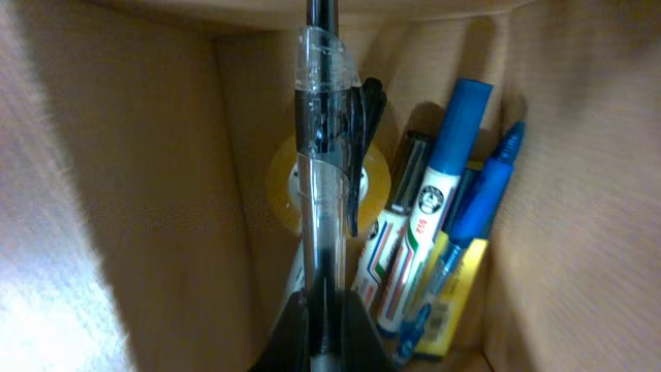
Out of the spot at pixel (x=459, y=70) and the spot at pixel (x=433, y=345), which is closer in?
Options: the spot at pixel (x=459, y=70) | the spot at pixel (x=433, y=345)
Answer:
the spot at pixel (x=459, y=70)
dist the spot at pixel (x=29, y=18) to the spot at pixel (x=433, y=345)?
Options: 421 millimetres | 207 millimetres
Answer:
207 millimetres
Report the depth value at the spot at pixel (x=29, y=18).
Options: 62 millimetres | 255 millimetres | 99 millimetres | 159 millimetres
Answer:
62 millimetres
